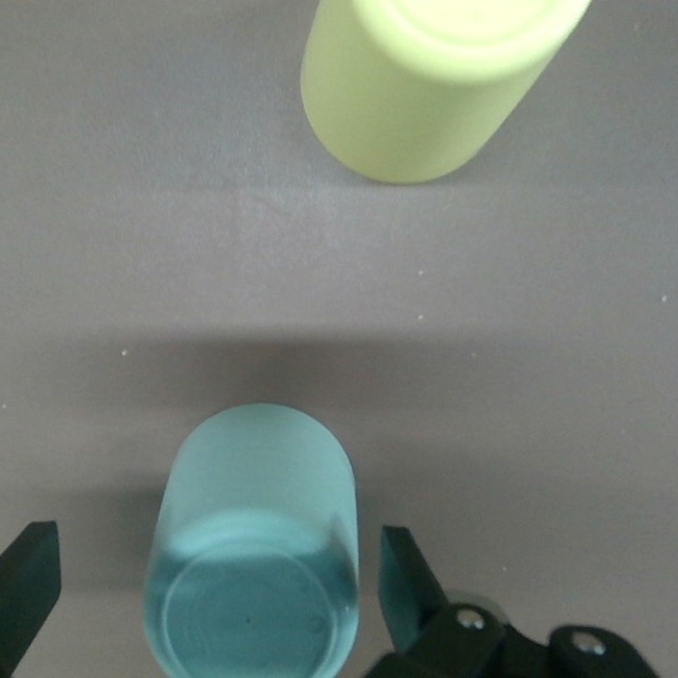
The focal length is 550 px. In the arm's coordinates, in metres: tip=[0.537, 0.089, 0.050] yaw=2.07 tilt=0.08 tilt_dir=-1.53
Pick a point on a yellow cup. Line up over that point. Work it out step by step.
Yellow cup: at (413, 81)
Going straight down, the gripper lands at: (224, 540)
Gap right in the image ≈ 0.049 m
Gap up in the image ≈ 0.124 m
Image right, in the arm's axes = (cos(yaw), sin(yaw)) = (cos(2.07), sin(2.07)) = (-0.479, 0.878)
Image up, in the arm's axes = (-sin(yaw), cos(yaw)) = (-0.878, -0.479)
Move = gap right × image right + gap up × image up = 0.049 × (-0.479, 0.878) + 0.124 × (-0.878, -0.479) = (-0.132, -0.016) m
New position = tip + move = (0.537, 0.089) + (-0.132, -0.016) = (0.405, 0.073) m
Distance to move = √((-0.132)² + (-0.016)²) = 0.133 m
Lined up already (within 0.02 m)? 0.133 ≥ 0.02, so no
